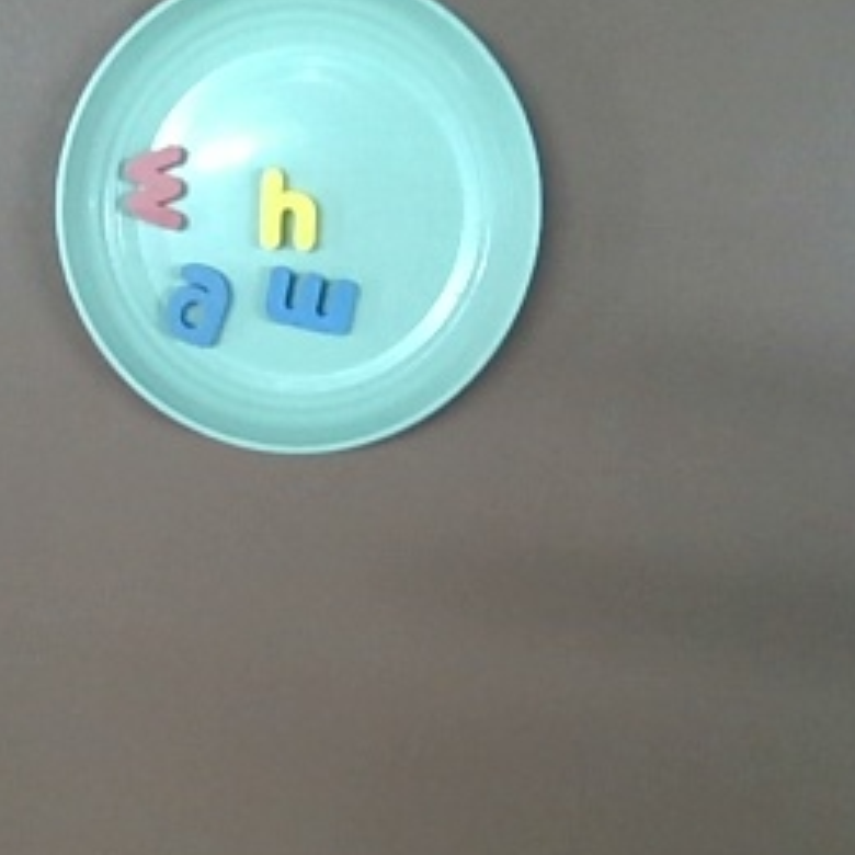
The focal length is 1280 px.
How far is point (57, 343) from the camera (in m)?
0.566
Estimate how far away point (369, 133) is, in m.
0.535
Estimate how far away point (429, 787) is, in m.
0.596
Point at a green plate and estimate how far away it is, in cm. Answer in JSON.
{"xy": [448, 156], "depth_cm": 53.3}
